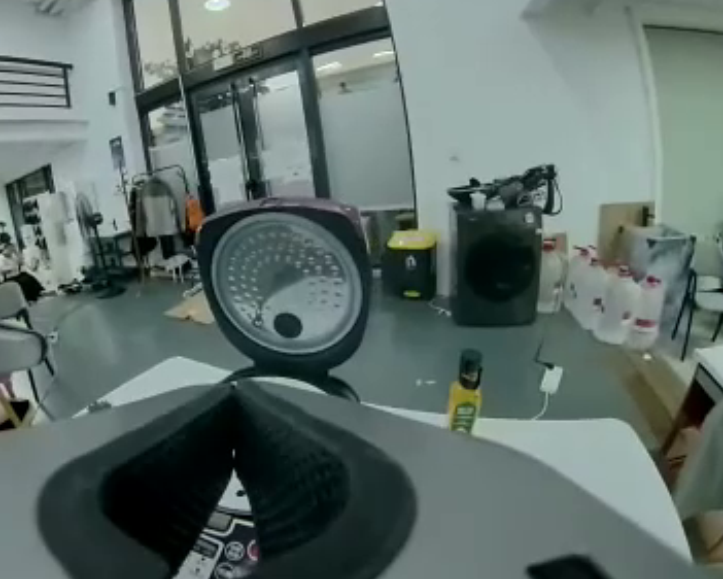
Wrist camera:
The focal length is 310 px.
Would the lid @ (283, 279) be more than 0.7 meters from the camera in this shot? (yes/no)
no

Would the spot at (171, 353) be more than 0.91 meters from the camera in this shot? (yes/no)
yes

Would the spot at (301, 31) be more than 2 meters from the camera in this shot? (yes/no)
yes

